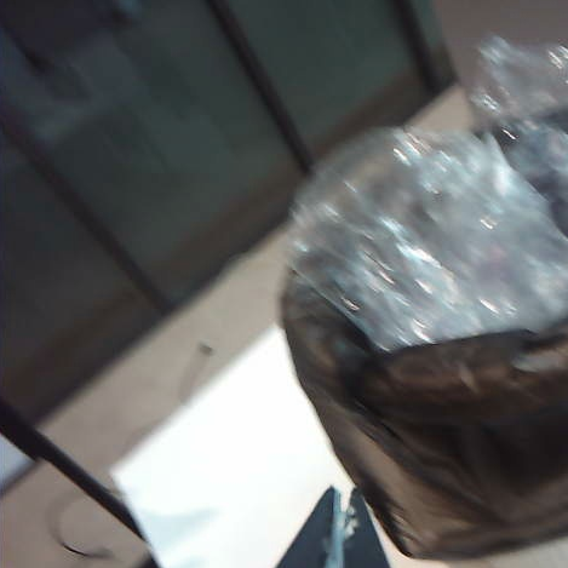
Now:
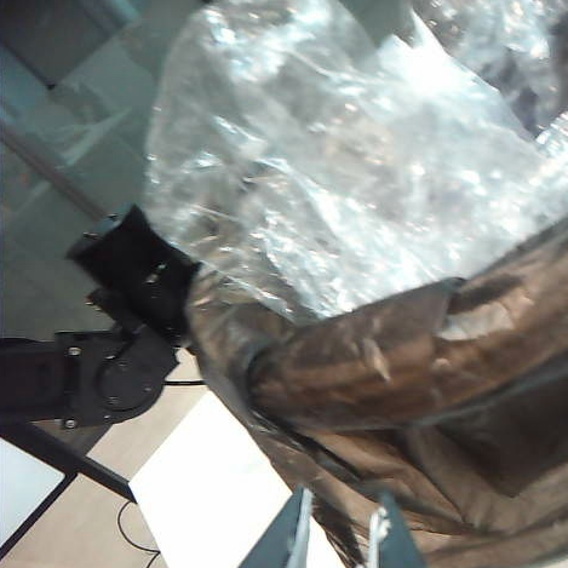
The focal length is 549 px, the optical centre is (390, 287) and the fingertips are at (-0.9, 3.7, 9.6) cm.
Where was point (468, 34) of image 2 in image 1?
[520, 147]
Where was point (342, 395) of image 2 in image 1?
[435, 397]
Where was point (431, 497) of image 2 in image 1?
[467, 486]
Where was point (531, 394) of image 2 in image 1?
[556, 417]
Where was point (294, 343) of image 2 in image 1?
[402, 357]
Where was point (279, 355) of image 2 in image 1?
[387, 363]
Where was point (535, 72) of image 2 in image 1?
out of view
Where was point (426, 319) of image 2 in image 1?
[505, 354]
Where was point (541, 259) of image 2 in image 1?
out of view
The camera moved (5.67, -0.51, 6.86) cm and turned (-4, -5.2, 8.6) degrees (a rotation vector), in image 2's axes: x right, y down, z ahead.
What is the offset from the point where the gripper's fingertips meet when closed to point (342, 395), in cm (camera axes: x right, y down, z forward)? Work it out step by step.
In image 1: (435, 397)
Lens distortion: small
Without the rotation = (435, 397) rotated by (4, 5.2, -8.6) degrees = (498, 347)
Parallax in x = 498 − 342 = 156 px
Pixels from centre = 498 − 390 = 108 px
Depth = (focal length × move right − pixels from centre × move ahead) ÷ parallax = (549 × 5.67 − 108 × 6.86) ÷ 156 = (3112.83 − 740.88) ÷ 156 = 2371.95 ÷ 156 = 15.2 cm
Right of the camera = (x − centre x) × depth ÷ focal length = (342 − 390) × 15.2 ÷ 549 = -1.3 cm
Down from the camera = (y − centre y) × depth ÷ focal length = (395 − 287) × 15.2 ÷ 549 = 3.0 cm
Offset = (right, down, depth) − fingertips = (-1.3, 3.0, 15.2) − (-0.9, 3.7, 9.6) = (-0.4, -0.7, 5.6) cm
Between the fingers? no
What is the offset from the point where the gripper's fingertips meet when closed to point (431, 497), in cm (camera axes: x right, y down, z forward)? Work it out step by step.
In image 1: (467, 486)
Lens distortion: small
Without the rotation = (467, 486) rotated by (4, 5.2, -8.6) degrees = (542, 430)
Parallax in x = 542 − 431 = 111 px
Pixels from centre = 542 − 390 = 152 px
Depth = (focal length × move right − pixels from centre × move ahead) ÷ parallax = (549 × 5.67 − 152 × 6.86) ÷ 111 = (3112.83 − 1042.72) ÷ 111 = 2070.11 ÷ 111 = 18.6 cm
Right of the camera = (x − centre x) × depth ÷ focal length = (431 − 390) × 18.6 ÷ 549 = 1.4 cm
Down from the camera = (y − centre y) × depth ÷ focal length = (497 − 287) × 18.6 ÷ 549 = 7.1 cm
Offset = (right, down, depth) − fingertips = (1.4, 7.1, 18.6) − (-0.9, 3.7, 9.6) = (2.3, 3.4, 9.0) cm
Between the fingers? no
